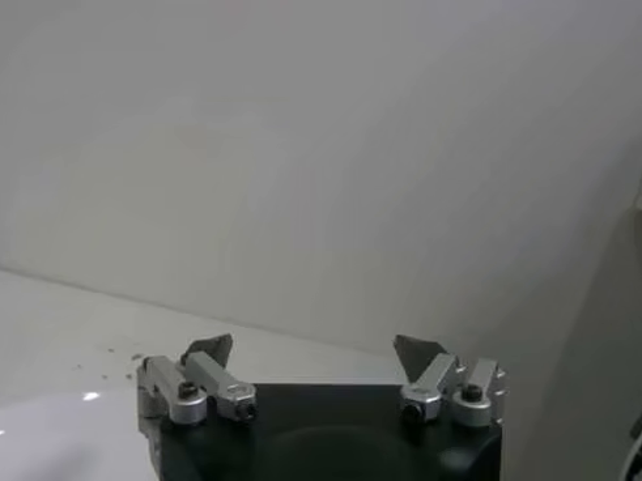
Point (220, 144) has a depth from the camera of 56.1 centimeters.
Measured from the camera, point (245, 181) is 56.7 centimeters away.
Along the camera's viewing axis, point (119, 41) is 54.5 centimeters out.
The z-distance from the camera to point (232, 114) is 55.4 centimeters.
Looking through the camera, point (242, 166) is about 56.4 centimeters away.
